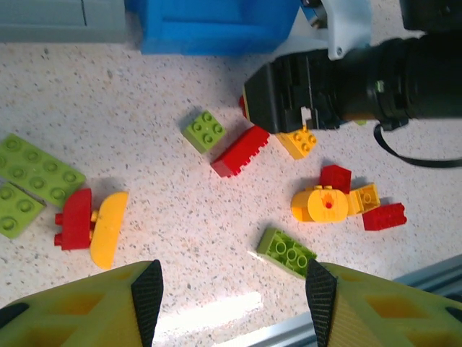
**Question:** Project the centers of the long green brick near (44, 176) and the yellow lego brick near (363, 199) onto the image's horizontal axis. Which end of the resulting interval, right or left, comes from the long green brick near (44, 176)?
(A) right
(B) left
**Answer:** B

**Question:** Which side of the gripper, from the camera's view, would an incorrect description put the long green brick near (44, 176) on, right or left?
(A) left
(B) right
**Answer:** B

**Question:** A robot reported the long green brick near (44, 176) as the less distant object compared with the yellow lego brick near (363, 199). Was that report accurate?
(A) no
(B) yes
**Answer:** B

